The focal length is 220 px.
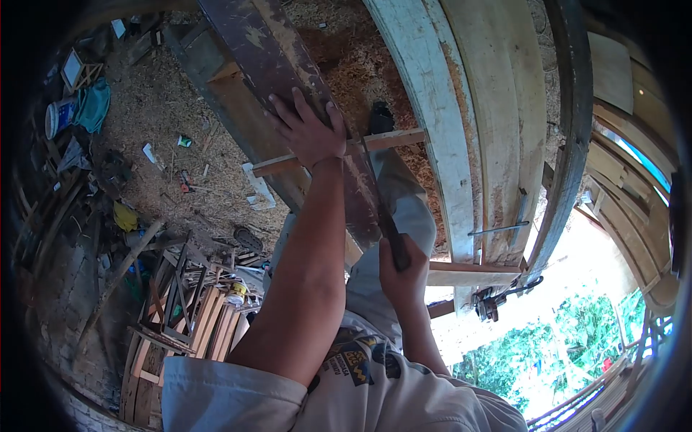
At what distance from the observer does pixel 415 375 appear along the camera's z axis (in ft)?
0.680

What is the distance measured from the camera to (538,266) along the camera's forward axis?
2.894 feet

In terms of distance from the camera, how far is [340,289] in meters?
0.245

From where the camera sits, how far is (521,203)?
54.7 centimetres

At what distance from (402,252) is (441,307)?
1.339 m

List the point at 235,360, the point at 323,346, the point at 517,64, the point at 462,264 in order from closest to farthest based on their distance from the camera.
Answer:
the point at 235,360
the point at 323,346
the point at 517,64
the point at 462,264

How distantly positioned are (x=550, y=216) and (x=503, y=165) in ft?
1.519

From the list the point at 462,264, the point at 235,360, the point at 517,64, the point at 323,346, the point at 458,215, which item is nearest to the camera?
the point at 235,360

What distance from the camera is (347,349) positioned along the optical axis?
239 millimetres

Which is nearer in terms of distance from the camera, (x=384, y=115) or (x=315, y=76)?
(x=315, y=76)

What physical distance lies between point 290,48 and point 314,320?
427 millimetres

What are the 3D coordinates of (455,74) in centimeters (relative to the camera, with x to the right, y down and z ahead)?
(21.9, -30.8, 34.3)

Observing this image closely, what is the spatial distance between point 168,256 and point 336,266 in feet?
6.964

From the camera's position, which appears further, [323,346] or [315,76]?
[315,76]

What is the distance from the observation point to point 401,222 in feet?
1.865

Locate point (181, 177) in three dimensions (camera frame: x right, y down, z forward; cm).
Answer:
(-111.5, -30.1, 113.5)

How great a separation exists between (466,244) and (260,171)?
2.314ft

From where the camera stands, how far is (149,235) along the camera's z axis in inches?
51.35

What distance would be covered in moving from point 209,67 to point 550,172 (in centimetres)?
123.4

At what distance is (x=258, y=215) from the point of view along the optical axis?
1.392 metres

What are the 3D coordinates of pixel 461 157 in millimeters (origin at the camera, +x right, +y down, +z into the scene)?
(276, -161, 481)

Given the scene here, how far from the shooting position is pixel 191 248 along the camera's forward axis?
158.7 centimetres
